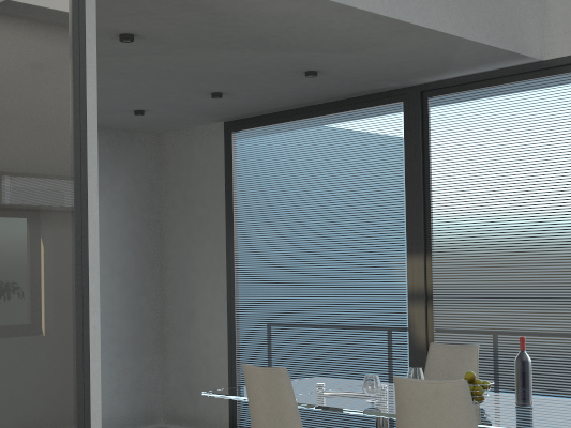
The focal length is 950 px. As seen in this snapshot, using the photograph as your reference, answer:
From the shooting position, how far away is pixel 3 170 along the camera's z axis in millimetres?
3485

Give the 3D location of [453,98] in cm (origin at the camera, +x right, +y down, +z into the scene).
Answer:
(115, -78, 657)

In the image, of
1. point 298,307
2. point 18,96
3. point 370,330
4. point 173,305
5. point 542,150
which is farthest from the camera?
point 173,305

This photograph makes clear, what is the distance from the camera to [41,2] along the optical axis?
3647 mm

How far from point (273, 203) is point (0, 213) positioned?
4.37m

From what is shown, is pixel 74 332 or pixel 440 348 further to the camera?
pixel 440 348

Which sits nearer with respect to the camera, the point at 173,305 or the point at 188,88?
the point at 188,88

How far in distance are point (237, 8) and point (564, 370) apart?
119 inches

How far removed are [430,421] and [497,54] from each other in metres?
2.87

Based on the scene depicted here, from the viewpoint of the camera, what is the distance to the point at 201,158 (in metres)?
8.35

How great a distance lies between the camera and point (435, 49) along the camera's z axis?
5713mm

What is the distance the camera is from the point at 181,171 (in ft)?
28.0

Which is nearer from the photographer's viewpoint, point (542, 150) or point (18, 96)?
point (18, 96)

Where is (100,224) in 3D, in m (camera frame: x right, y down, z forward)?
(-1.62, 0.09, 8.26)

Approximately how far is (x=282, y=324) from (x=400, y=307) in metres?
1.18

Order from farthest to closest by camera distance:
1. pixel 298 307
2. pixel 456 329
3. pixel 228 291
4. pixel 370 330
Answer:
pixel 228 291 > pixel 298 307 > pixel 370 330 > pixel 456 329

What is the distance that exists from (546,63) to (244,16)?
220cm

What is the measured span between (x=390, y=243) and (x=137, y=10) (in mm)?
2898

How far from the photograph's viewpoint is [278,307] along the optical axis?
7.65 m

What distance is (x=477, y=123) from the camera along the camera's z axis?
21.0 feet

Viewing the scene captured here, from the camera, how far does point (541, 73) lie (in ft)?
20.1

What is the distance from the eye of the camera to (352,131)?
717cm

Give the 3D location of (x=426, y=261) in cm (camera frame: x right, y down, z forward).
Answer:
(99, 33, 667)
